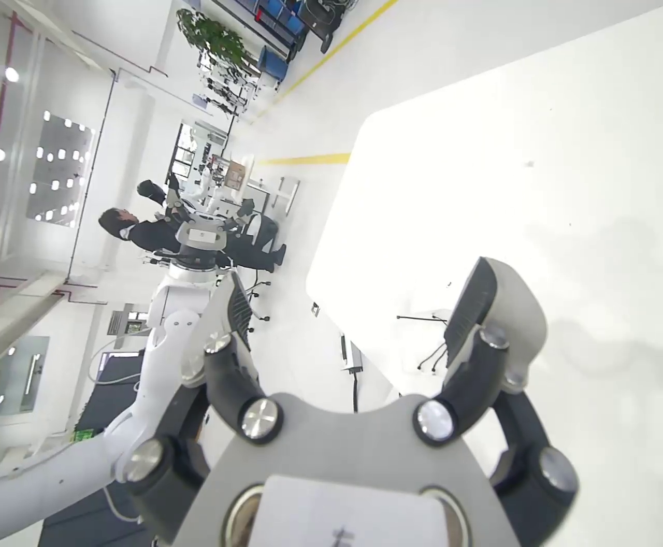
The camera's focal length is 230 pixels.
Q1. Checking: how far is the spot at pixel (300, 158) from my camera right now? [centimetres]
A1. 312.7

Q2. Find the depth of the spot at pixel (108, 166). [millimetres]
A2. 5040

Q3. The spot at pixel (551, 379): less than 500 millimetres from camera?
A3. yes

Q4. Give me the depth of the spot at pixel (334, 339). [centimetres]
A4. 167.9

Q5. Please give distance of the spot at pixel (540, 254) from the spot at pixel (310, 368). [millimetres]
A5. 1877

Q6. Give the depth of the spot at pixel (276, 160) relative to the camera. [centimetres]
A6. 405.4

